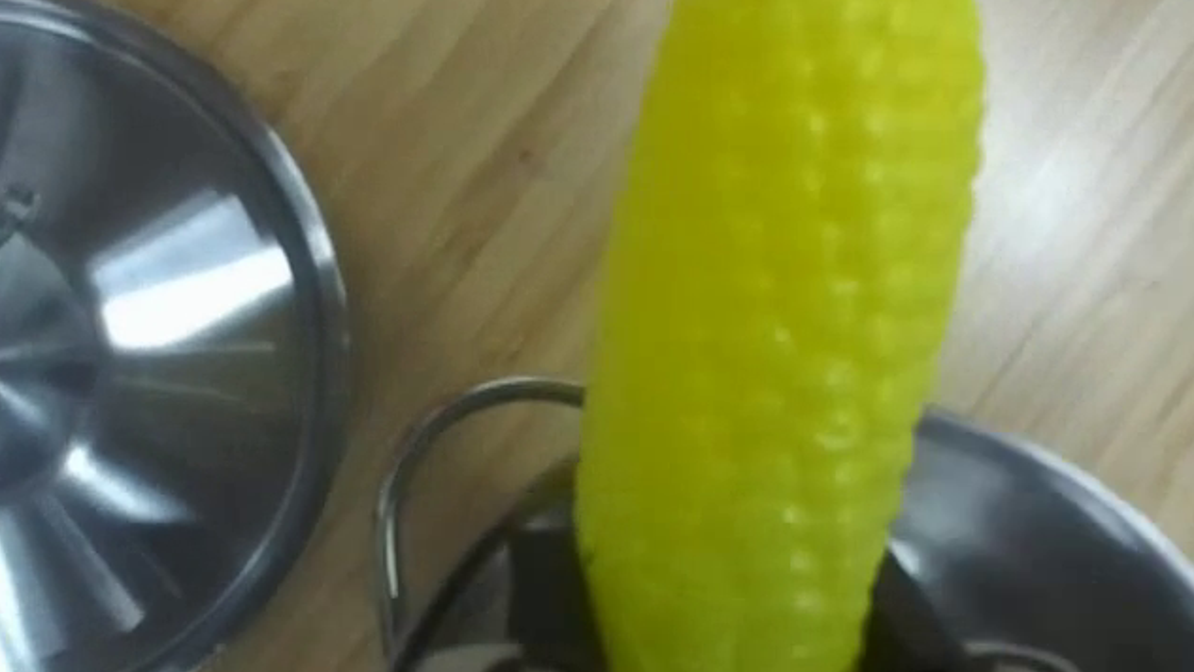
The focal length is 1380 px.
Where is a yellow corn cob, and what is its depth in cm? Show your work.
Pixel: (781, 274)
Edges: (599, 334), (920, 411)
Size in the image = sqrt((920 - 599)^2 + (411 - 334)^2) = 330 px
Actual size ≈ 3.3 cm
Distance = focal length * actual size / size in the image = 1380 * 3.3 / 330 = 13.8 cm
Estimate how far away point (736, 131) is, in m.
0.130
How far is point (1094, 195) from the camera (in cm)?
23.7
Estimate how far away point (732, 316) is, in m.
0.133
